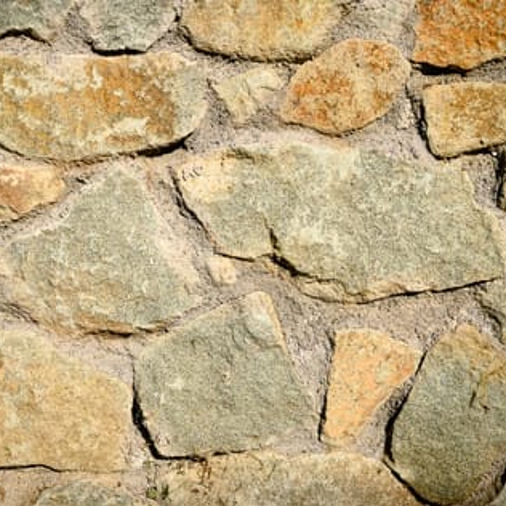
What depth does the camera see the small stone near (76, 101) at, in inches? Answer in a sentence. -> From the lens, the small stone near (76, 101) is about 59.6 in away.
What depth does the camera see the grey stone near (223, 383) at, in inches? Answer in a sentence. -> From the lens, the grey stone near (223, 383) is about 61.3 in away.
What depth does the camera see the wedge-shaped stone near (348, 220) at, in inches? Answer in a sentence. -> From the lens, the wedge-shaped stone near (348, 220) is about 59.7 in away.
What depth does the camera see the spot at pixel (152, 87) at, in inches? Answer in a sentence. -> From the lens, the spot at pixel (152, 87) is about 59.3 in away.
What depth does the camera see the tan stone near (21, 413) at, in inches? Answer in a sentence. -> From the lens, the tan stone near (21, 413) is about 62.3 in away.
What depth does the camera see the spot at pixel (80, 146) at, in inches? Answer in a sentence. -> From the lens, the spot at pixel (80, 146) is about 59.9 in away.
